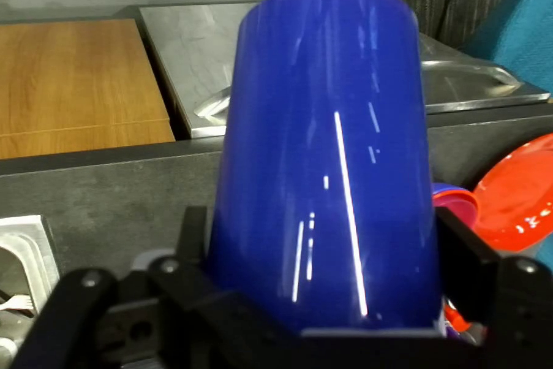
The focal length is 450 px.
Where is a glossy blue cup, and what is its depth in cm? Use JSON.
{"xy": [323, 239], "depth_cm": 12.1}
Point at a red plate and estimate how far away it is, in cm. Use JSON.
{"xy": [530, 192], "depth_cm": 72.7}
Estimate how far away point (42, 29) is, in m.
1.037
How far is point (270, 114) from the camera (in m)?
0.137
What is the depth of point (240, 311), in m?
0.093
